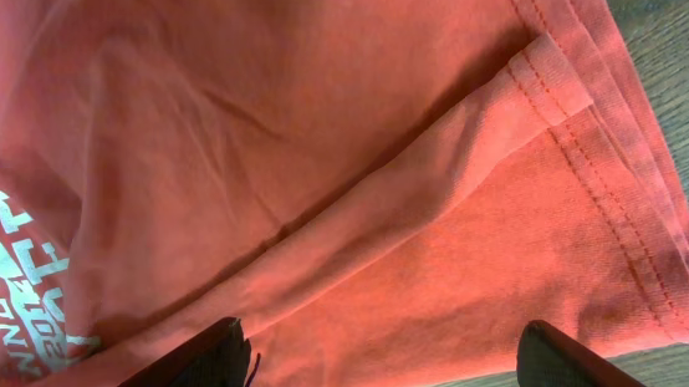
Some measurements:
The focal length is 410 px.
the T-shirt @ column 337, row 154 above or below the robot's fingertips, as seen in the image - above
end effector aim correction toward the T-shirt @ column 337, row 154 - left 2 cm; up 1 cm
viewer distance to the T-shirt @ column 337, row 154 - 18 cm
